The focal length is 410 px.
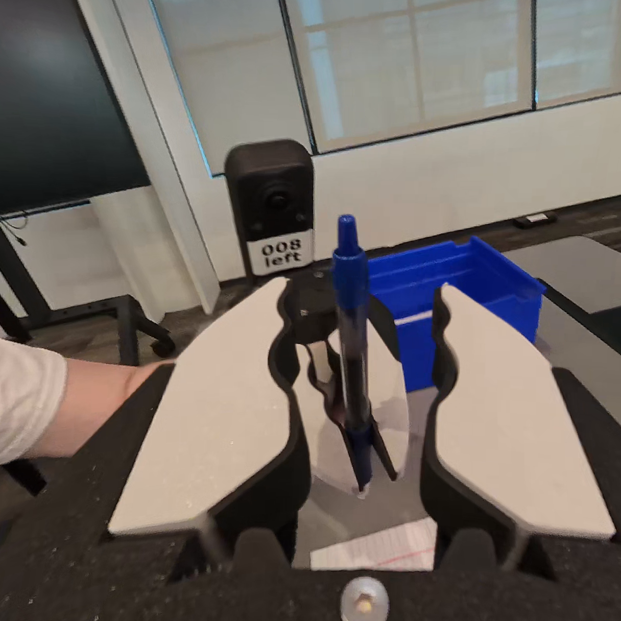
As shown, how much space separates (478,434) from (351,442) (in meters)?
0.105

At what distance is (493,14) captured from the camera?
249.6cm

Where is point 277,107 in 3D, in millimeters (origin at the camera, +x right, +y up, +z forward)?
(-186, 1295, 2723)

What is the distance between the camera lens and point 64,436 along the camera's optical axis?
42.8 centimetres

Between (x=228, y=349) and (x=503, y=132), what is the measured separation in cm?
320.2

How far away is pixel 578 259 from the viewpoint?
0.661m

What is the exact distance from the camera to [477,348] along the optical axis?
9.2 centimetres

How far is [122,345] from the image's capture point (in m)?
1.787

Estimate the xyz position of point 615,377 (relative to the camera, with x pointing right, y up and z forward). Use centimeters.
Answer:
(33.5, -7.3, 40.6)

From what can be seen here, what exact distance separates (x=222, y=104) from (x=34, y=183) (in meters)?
1.475

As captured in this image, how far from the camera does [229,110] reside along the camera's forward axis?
273.2 centimetres

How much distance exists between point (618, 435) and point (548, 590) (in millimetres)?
37

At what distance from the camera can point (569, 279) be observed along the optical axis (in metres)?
0.612

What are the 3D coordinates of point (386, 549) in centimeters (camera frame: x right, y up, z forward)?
(6.3, -19.1, 31.8)

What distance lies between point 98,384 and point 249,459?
0.432 m

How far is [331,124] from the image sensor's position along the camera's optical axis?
9.073ft

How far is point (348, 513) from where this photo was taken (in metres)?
0.359
